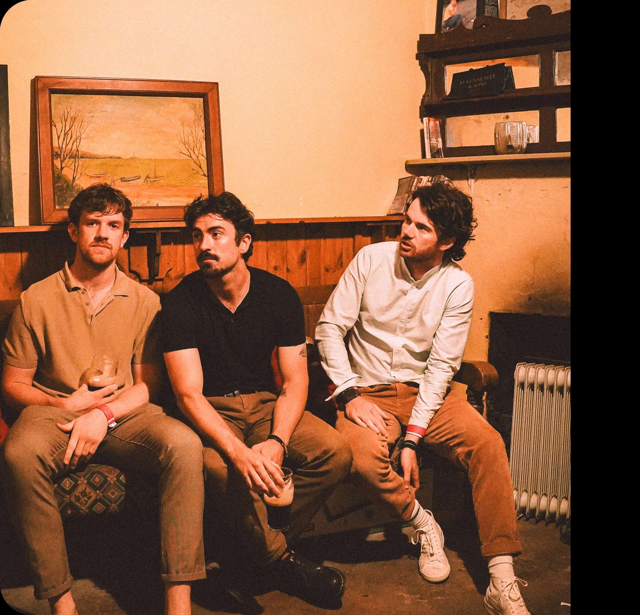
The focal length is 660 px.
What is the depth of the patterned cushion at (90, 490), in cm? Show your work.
Endpoints: (54, 490), (126, 490)
Physical size ≈ 24.2 cm
Size in the image = 126 - 54 = 72 px
Depth = focal length · physical size / size in the image = 660 · 24.2 / 72 = 221.8 cm
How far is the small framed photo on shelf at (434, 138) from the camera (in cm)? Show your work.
Endpoints: (431, 117), (434, 158)
Physical size ≈ 22.5 cm
Size in the image = √((434 - 431)² + (158 - 117)²) = 41 px
Depth = focal length · physical size / size in the image = 660 · 22.5 / 41 = 362.2 cm
